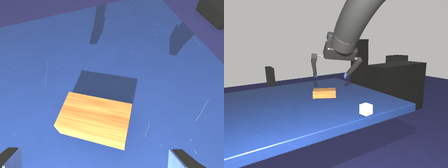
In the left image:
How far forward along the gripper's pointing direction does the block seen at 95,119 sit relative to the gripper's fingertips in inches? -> 3.6 inches.
